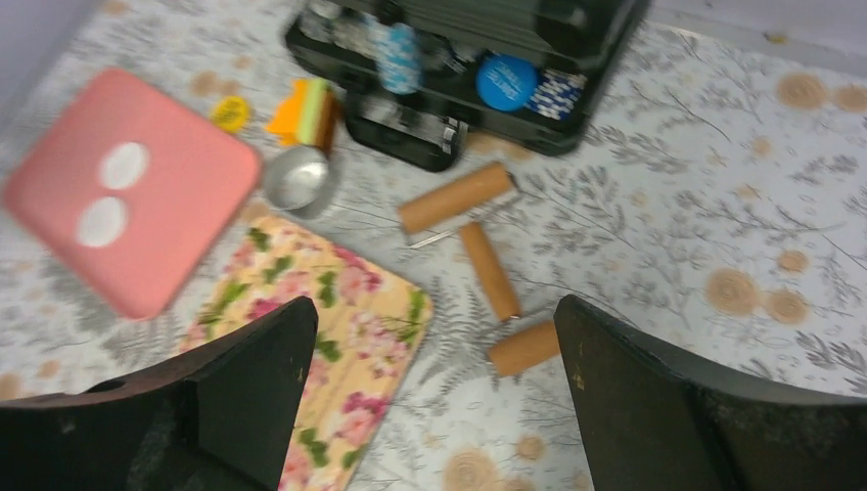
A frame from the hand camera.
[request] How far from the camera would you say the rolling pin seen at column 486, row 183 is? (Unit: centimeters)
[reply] 40.3 centimeters
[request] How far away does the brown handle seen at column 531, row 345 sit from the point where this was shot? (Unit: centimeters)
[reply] 35.7 centimeters
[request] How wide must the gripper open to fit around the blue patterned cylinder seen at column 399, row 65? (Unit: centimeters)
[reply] 3.7 centimeters
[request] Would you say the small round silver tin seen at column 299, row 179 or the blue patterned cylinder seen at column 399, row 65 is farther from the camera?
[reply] The small round silver tin
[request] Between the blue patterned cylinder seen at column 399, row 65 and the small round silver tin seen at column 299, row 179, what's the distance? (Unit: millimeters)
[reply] 170 millimeters
